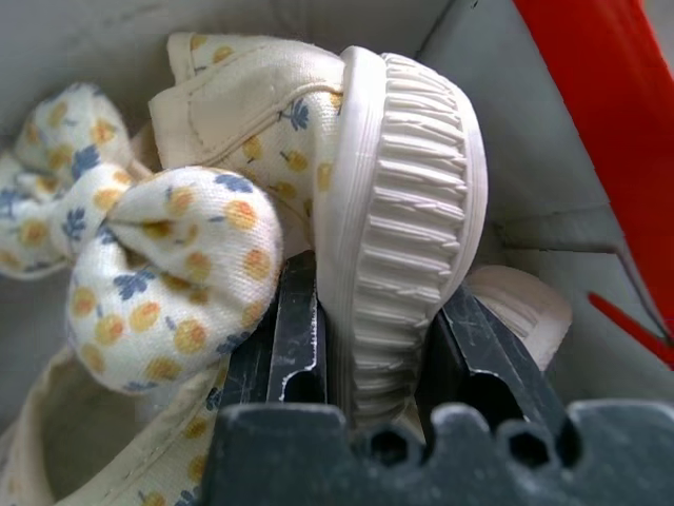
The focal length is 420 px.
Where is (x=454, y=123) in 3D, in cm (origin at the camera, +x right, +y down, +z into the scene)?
(2.0, -2.1, 7.0)

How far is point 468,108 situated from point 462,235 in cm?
2.4

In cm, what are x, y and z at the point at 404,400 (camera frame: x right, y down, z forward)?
(1.3, 2.7, 7.5)

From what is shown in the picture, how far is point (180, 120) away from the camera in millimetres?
96

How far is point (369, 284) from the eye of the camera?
65 mm

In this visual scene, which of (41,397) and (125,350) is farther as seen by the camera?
(41,397)

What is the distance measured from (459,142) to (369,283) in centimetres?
2.7

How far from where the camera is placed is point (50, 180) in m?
0.098

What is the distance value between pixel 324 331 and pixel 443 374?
0.020 m

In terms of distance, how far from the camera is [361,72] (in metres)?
0.072

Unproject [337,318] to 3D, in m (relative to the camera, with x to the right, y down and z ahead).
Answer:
(0.001, 0.011, 0.068)

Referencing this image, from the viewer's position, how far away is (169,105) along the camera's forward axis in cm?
9.8

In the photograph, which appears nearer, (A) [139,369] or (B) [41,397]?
(A) [139,369]

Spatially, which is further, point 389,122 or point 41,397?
point 41,397

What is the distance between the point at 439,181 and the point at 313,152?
0.023m

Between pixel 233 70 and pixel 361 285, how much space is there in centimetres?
5.8

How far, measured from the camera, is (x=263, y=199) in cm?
7.4

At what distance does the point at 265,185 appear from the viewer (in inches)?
3.44

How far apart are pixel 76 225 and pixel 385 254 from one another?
0.219 ft

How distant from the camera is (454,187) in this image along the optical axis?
6.6 cm

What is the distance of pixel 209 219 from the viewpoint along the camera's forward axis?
67mm
